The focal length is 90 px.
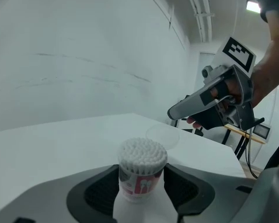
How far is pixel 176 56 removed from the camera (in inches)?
56.66

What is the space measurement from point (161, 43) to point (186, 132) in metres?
1.178

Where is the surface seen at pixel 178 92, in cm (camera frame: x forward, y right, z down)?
(184.2, 84.6, -42.9)

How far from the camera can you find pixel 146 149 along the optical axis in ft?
0.263

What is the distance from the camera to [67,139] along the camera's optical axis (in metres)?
0.199

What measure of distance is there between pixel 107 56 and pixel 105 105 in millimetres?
364

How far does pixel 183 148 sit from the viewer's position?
253mm

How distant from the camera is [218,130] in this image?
63.12 inches

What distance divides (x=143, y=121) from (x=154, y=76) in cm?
78.9

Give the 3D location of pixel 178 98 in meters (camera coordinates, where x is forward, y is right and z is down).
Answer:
(1.930, 0.886, -0.314)

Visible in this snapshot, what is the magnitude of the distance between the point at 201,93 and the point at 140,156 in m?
0.120

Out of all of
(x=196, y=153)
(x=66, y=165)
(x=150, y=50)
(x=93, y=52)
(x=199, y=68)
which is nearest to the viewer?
(x=66, y=165)

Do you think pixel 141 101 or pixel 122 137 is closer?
pixel 122 137

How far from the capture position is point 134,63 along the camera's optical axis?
0.778m

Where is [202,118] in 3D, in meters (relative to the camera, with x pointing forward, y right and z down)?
(0.162, 0.134, 0.012)

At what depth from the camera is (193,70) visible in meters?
2.041

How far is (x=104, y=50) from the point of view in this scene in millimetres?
544

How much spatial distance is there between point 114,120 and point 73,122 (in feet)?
0.588

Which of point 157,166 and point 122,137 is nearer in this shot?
point 157,166

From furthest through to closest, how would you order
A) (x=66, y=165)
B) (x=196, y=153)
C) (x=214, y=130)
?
(x=214, y=130), (x=196, y=153), (x=66, y=165)

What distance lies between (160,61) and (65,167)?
130.8 centimetres

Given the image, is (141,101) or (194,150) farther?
(141,101)

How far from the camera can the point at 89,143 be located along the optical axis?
0.686 ft
